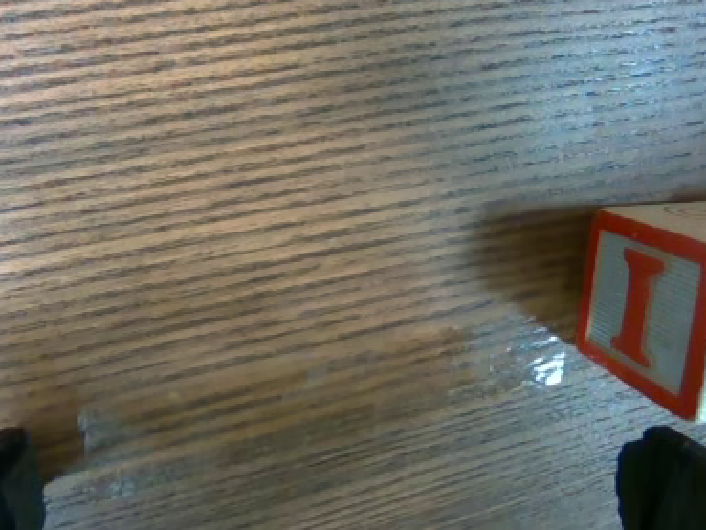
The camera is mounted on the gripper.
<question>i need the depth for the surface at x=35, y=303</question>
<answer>3.6 inches.</answer>
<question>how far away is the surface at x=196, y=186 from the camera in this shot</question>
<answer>3.7 inches.</answer>
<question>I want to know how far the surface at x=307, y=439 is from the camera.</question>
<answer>4.5 inches.</answer>
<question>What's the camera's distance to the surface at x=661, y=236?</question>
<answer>4.0 inches.</answer>
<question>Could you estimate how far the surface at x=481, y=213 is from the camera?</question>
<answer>4.3 inches.</answer>
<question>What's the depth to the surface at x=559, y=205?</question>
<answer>4.5 inches.</answer>
